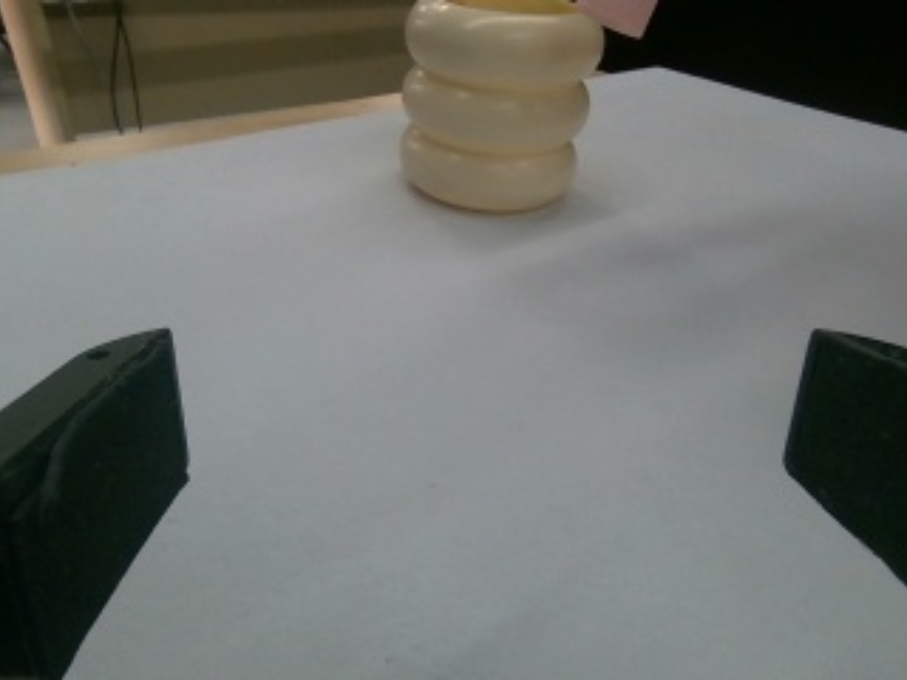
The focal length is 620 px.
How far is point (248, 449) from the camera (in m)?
0.19
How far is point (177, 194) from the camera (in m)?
0.34
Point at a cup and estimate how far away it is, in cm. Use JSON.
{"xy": [500, 120], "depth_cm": 30.5}
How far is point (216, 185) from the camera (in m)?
0.35
